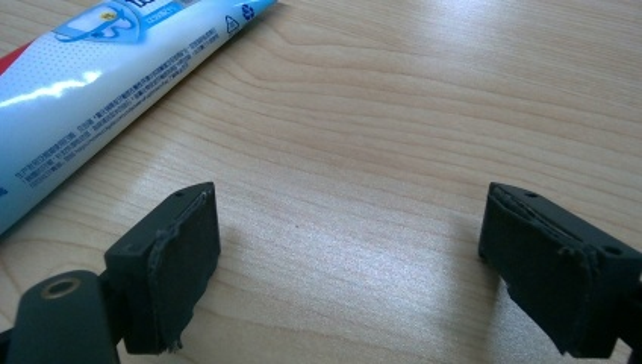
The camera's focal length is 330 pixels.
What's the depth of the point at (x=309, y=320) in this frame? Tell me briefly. The depth of the point at (x=309, y=320) is 94 millimeters.
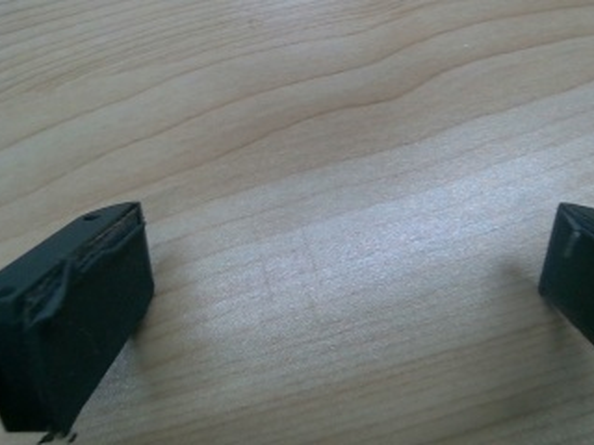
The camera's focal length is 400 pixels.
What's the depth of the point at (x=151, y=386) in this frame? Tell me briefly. The depth of the point at (x=151, y=386) is 91 millimeters.
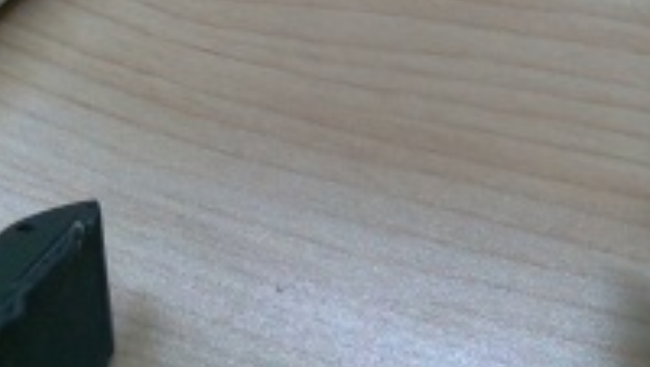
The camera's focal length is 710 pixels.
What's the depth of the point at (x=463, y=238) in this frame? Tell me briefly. The depth of the point at (x=463, y=238) is 111 millimeters.
